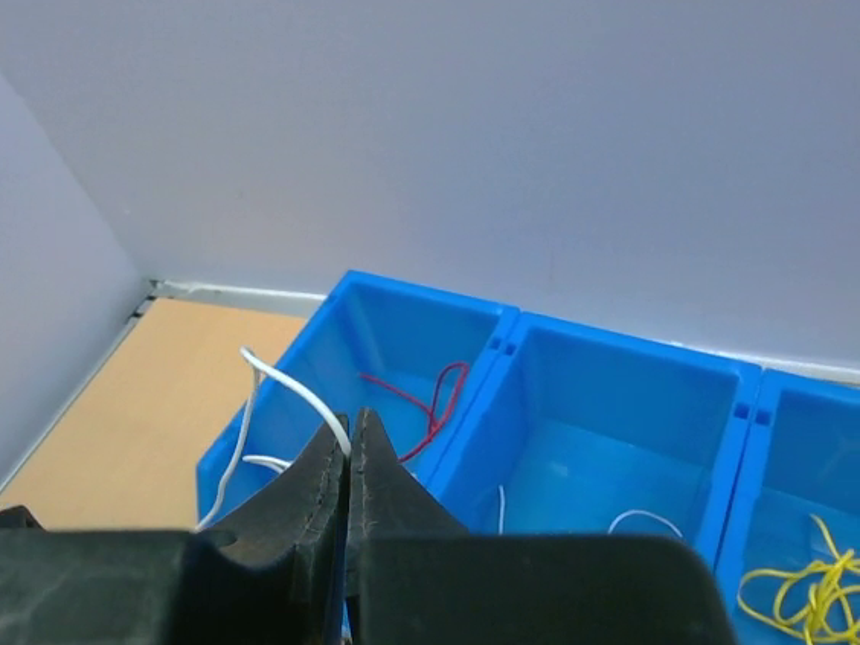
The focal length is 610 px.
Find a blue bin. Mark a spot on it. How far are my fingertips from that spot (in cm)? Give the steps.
Where the fingertips would meet: pixel (353, 427), depth ≈ 14.9 cm
Blue bin: pixel (596, 424), depth ≈ 46.2 cm
Ahead = object depth - fingertip depth = 46.2 - 14.9 = 31.3 cm
Right of the fingertips ≈ 17.6 cm
Down from the fingertips ≈ 3.9 cm
Straight-line distance = sqrt(ahead^2 + right^2 + down^2) = sqrt(31.3^2 + 17.6^2 + 3.9^2) = 36.1 cm
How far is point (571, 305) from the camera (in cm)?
54.2
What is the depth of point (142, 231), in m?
0.712
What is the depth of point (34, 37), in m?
0.538
